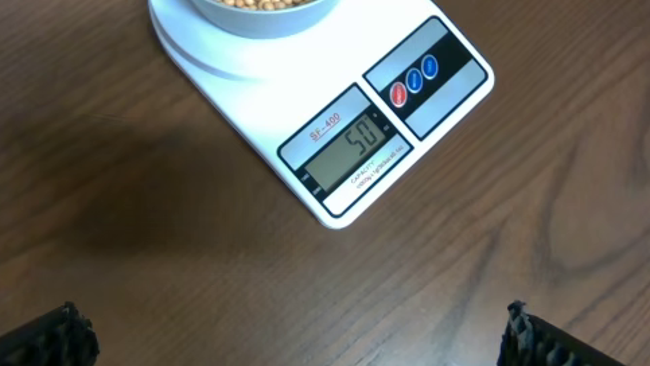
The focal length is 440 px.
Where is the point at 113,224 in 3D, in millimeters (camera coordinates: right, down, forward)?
(-130, 25, 261)

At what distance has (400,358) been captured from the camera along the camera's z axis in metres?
0.26

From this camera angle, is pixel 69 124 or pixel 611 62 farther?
pixel 611 62

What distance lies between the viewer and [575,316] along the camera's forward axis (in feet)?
0.91

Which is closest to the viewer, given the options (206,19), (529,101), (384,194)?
(206,19)

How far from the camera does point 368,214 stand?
278 mm

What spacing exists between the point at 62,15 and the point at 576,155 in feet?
1.19

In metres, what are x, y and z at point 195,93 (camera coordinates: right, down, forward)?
(-0.085, -0.059, 0.284)

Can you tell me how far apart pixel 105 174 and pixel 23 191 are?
2.00 inches

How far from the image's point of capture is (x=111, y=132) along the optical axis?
10.74 inches

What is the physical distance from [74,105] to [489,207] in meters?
0.28

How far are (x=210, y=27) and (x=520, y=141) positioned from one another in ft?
0.70

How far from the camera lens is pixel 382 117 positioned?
0.27m

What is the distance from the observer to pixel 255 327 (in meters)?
0.26

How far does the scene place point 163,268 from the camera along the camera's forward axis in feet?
0.85

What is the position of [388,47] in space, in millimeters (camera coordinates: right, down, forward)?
(40, -86, 280)

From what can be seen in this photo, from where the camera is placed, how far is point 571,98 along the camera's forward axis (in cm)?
31.1

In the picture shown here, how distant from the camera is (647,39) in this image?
1.077 ft

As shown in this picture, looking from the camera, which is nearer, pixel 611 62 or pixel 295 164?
pixel 295 164

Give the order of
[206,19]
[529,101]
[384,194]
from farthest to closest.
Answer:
[529,101] → [384,194] → [206,19]

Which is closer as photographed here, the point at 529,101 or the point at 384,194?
the point at 384,194

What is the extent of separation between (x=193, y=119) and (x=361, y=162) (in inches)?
4.42

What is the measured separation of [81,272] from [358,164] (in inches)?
7.03
